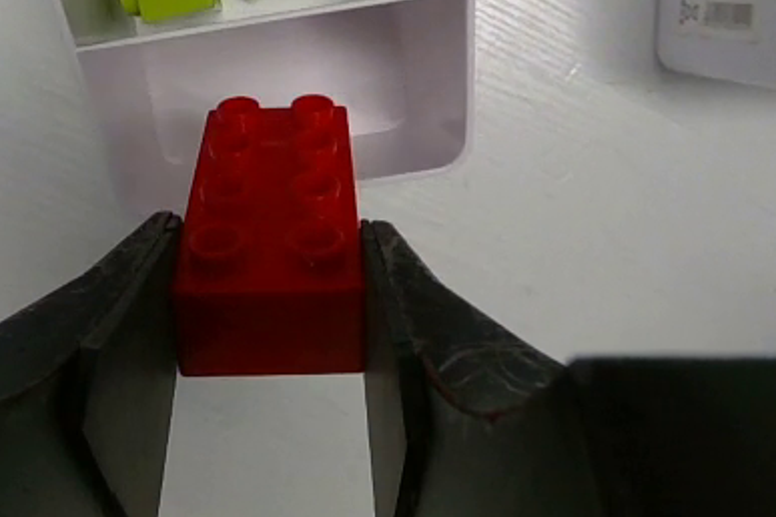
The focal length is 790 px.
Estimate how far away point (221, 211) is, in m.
0.14
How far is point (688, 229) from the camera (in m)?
0.29
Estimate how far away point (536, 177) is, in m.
0.29
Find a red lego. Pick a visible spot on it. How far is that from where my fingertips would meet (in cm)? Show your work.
Where the fingertips would meet: at (273, 236), depth ≈ 14.9 cm
Red lego: at (269, 289), depth ≈ 12.6 cm
Ahead = object depth - fingertip depth = 12.6 - 14.9 = -2.3 cm
Right of the fingertips ≈ 0.0 cm
Down from the fingertips ≈ 0.6 cm
Distance = √(ahead² + right² + down²) = √((-2.3)² + 0.0² + 0.6²) = 2.4 cm
